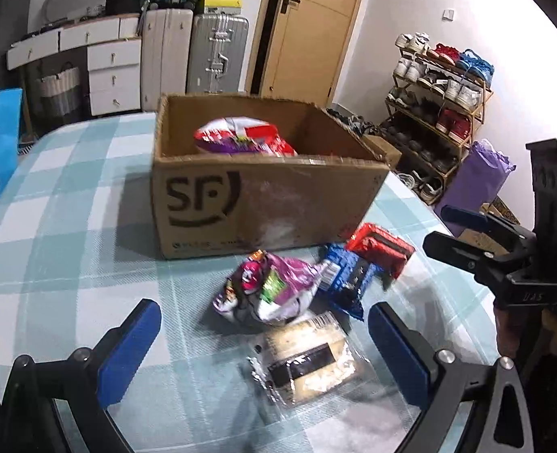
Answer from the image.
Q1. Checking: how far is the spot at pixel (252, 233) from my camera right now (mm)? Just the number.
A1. 270

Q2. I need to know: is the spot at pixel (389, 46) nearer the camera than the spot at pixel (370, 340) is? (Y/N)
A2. N

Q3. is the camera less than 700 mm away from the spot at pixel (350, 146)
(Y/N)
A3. Y

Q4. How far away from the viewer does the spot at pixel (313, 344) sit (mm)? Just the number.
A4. 215

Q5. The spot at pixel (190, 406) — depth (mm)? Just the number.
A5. 165

